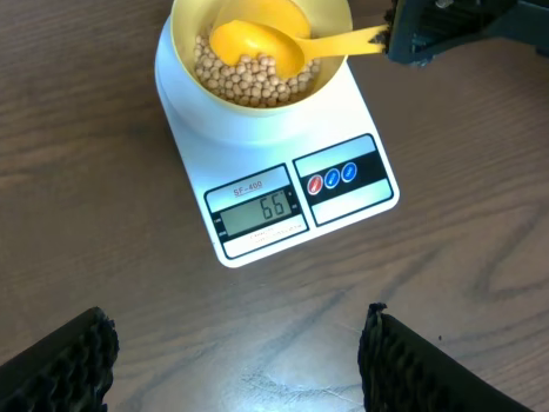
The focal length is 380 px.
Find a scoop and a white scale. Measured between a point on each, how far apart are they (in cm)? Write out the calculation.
Scoop: pixel (242, 37), depth ≈ 25.2 cm
White scale: pixel (289, 171), depth ≈ 29.5 cm
Difference across the image ≈ 9.3 cm
Depth difference = 29.5 − 25.2 = 4.3 cm
Distance = √(difference across the image² + depth difference²) = √(9.3² + 4.3²) = 10.2 cm
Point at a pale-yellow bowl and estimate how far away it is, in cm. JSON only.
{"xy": [328, 7], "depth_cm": 26.6}
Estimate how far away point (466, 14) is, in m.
0.182
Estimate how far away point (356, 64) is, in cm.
33.3
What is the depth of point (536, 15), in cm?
13.2
